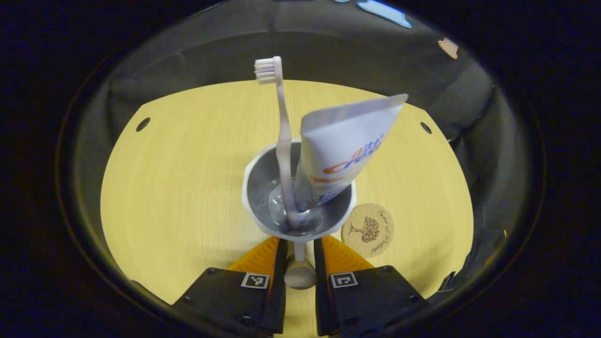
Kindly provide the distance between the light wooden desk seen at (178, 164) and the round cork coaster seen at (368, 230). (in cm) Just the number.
34.8
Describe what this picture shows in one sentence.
A wide-angle view shows a two-fingered gripper at a cup holding a toothbrush and a tube of toothpaste on a light wooden table, with a round coaster nearby.
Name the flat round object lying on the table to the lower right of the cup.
It is a round, tan coaster with a dark tree-like design printed on it.
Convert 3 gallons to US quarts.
Three US gallons equal 12 US quarts.
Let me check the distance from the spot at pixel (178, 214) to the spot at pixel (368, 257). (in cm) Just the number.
30.3
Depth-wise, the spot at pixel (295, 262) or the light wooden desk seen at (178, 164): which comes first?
spot at pixel (295, 262)
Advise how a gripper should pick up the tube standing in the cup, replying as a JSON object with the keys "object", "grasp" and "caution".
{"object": "toothpaste tube", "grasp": "pinch the flat crimped end at the top and lift straight up", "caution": "use light force so the tube is not squeezed, and avoid knocking the toothbrush or tipping the cup"}
